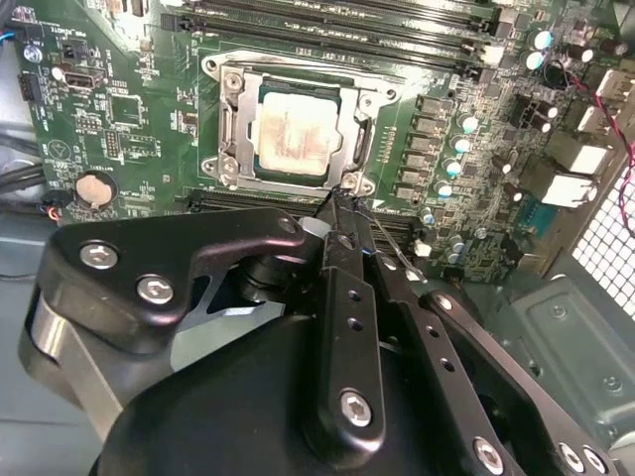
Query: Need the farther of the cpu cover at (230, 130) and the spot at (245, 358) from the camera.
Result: the cpu cover at (230, 130)
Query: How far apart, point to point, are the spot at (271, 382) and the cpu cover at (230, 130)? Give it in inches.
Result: Straight line: 6.7 in.
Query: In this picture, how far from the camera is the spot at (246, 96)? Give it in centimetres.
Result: Estimated at 20.1 cm.
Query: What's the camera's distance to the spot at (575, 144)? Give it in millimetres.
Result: Looks like 202 mm.
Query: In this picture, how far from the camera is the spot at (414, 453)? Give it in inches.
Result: Its depth is about 2.6 in.
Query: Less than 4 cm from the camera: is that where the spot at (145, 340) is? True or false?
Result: false
